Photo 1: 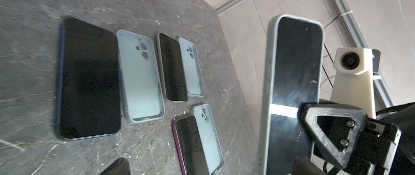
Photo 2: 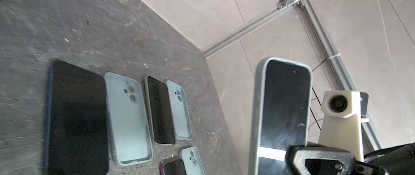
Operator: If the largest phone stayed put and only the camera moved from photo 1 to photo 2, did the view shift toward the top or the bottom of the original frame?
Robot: The top
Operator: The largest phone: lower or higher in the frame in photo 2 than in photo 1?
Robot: Lower
